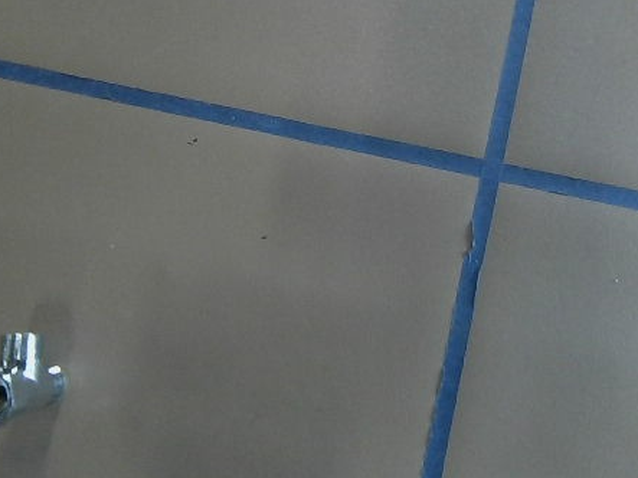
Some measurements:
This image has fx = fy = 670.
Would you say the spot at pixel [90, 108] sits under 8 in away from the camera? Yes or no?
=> No
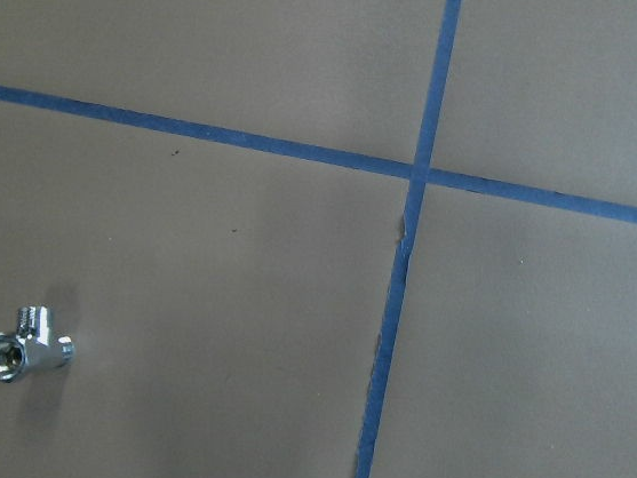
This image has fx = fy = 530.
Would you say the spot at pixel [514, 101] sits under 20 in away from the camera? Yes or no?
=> Yes
